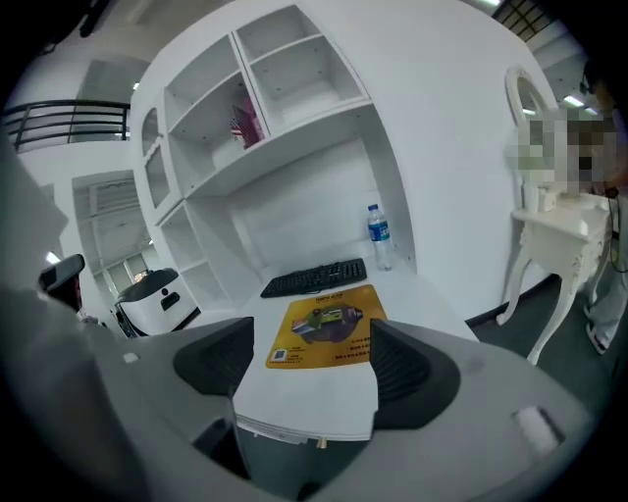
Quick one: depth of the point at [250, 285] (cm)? 68.6 cm
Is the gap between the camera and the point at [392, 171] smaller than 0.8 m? yep
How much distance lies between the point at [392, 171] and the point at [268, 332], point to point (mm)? 586 mm
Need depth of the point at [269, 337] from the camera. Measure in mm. 369 mm
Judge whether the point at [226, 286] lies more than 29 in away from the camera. nope
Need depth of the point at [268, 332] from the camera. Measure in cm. 38.9 cm
